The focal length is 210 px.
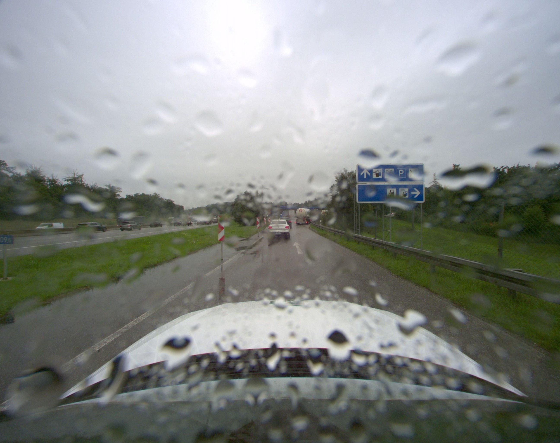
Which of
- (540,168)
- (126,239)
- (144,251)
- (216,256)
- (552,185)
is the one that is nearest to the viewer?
(216,256)

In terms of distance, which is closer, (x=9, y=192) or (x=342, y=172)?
(x=342, y=172)

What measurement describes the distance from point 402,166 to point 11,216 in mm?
100915

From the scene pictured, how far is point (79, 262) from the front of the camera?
795cm

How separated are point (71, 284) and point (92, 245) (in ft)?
26.4

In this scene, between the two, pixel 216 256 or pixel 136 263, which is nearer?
pixel 136 263

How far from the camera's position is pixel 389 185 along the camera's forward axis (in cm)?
1387

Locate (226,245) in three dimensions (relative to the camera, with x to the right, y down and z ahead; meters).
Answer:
(-2.32, 1.01, 8.51)

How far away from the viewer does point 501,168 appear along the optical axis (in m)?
74.7

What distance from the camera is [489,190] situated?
242 feet

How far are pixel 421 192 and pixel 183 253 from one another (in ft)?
48.3

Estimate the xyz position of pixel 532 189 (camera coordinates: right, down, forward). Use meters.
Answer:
(64.41, -7.85, 54.34)

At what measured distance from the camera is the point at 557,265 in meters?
25.7

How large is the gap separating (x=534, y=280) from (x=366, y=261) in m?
28.6

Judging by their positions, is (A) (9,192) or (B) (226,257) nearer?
(B) (226,257)

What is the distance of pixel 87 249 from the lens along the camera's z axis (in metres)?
9.85

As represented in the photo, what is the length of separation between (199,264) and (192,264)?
250 millimetres

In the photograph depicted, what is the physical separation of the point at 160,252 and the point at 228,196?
14.6ft

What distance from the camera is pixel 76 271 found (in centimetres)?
640

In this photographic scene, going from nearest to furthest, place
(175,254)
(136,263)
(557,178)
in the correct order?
(136,263), (175,254), (557,178)

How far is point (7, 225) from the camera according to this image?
53.4 m

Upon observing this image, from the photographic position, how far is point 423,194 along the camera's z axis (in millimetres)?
13822

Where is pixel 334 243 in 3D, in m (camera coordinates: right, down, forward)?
(3.18, 1.43, 13.11)
